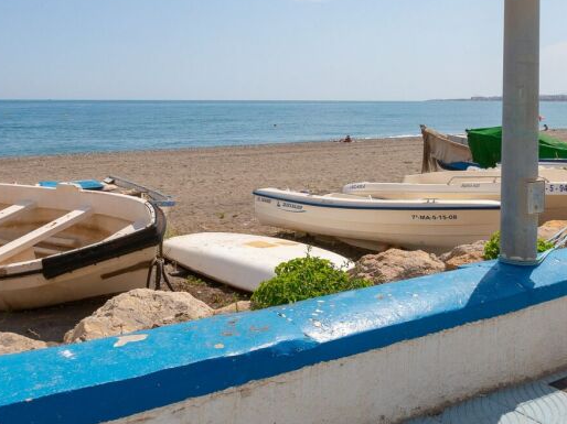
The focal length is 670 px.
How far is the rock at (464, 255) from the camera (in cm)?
503.1
